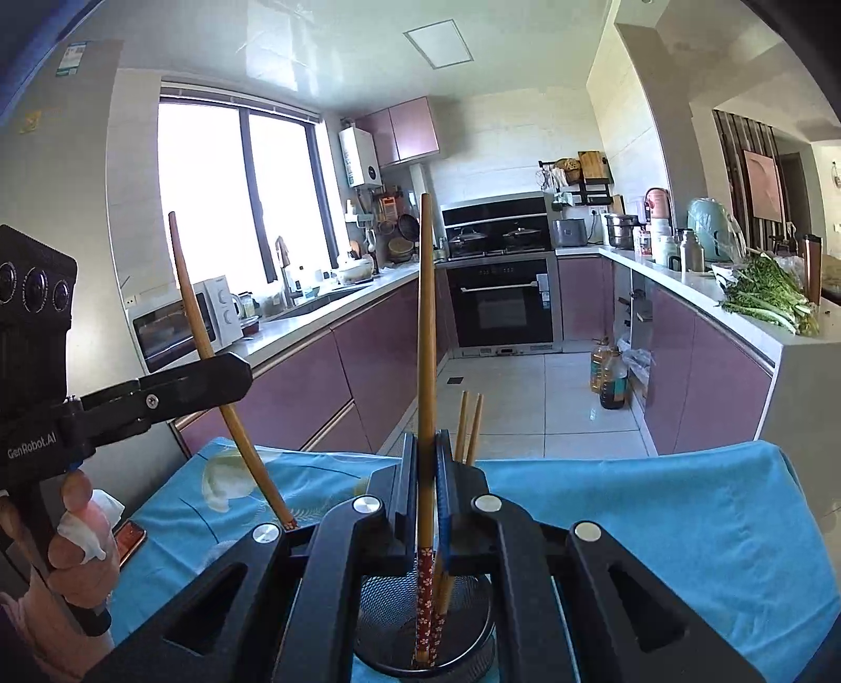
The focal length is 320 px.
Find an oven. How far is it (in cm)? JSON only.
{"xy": [503, 297], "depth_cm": 234.7}
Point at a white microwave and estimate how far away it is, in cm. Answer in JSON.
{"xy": [159, 323], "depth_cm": 71.7}
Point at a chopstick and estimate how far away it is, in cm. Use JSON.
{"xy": [427, 363], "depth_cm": 13.1}
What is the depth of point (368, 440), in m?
1.440
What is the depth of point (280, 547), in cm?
6.2
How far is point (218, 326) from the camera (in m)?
0.912
